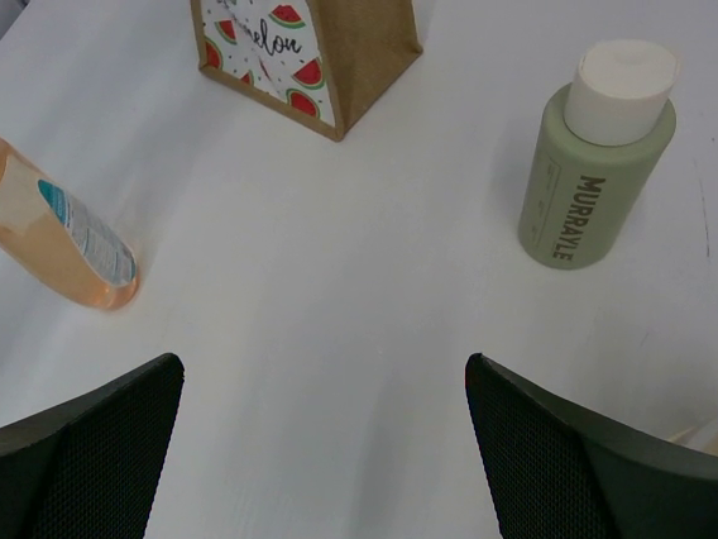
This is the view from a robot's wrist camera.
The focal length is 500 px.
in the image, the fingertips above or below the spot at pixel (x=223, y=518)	above
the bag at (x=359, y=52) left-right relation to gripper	right
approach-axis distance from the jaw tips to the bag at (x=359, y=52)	36.1 centimeters
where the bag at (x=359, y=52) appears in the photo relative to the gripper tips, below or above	above
